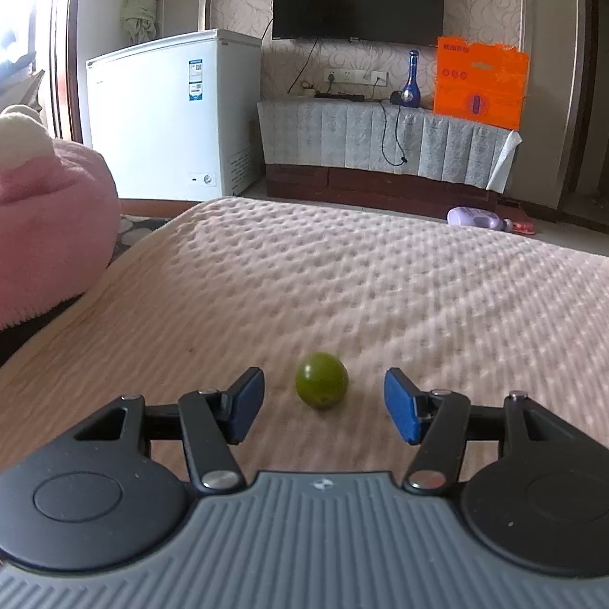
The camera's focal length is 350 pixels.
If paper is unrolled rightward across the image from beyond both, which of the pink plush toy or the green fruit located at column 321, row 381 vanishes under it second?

The green fruit

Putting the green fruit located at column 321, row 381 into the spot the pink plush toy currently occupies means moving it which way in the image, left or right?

Left

